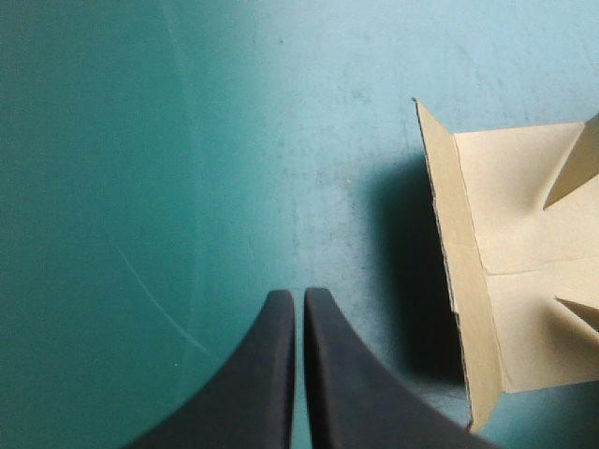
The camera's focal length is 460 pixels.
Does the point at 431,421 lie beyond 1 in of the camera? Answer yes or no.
Yes.
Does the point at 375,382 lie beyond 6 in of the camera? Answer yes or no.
No.
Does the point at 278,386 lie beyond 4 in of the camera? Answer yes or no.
No.
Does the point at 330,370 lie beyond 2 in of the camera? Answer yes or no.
Yes.
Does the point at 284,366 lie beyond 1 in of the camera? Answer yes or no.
Yes.
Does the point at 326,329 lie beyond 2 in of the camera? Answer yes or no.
Yes.
